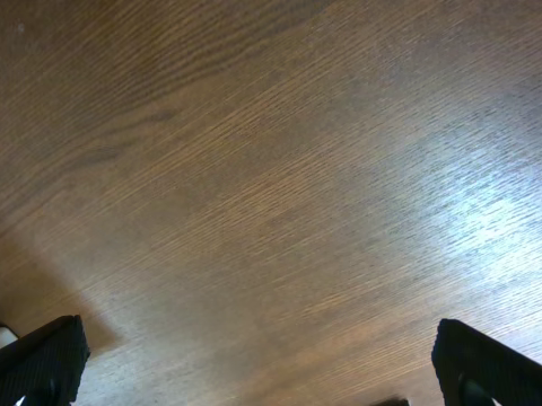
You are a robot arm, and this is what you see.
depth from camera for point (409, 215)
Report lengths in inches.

10.4 inches.

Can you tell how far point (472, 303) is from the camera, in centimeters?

Roughly 29.3 centimeters from the viewpoint.

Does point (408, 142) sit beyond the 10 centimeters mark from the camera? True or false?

True

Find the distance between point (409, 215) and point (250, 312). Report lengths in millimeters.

About 148 millimeters apart.

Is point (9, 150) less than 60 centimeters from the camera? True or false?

True

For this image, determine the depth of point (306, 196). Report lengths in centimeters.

26.1 centimeters.

